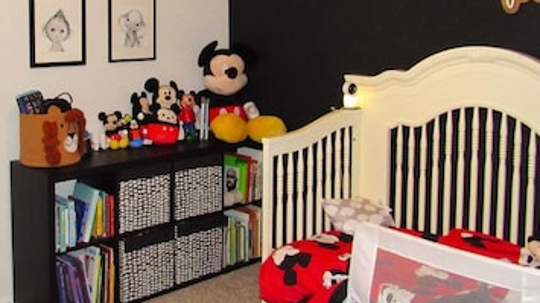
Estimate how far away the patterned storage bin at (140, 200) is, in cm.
349.0
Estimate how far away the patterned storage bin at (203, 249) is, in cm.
372.5
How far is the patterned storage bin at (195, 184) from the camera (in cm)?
369.7
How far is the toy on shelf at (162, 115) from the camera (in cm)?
383.2
